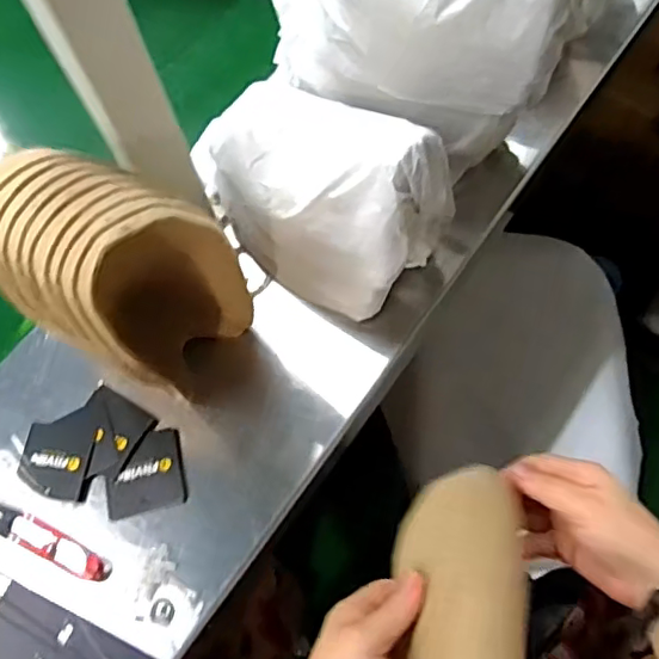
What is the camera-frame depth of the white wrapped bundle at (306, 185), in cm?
45.2
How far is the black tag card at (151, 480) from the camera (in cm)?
44.8
